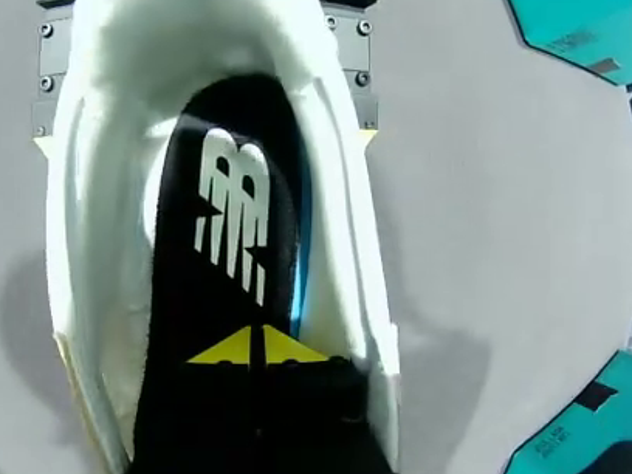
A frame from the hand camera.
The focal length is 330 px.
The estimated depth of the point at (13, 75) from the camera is 10.5 centimeters.
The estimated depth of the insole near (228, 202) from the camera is 10.5 centimeters.
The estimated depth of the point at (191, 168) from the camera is 10.1 centimeters.
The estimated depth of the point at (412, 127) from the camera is 17.5 centimeters.
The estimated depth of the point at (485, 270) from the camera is 20.0 centimeters.
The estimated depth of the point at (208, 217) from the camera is 10.4 centimeters.
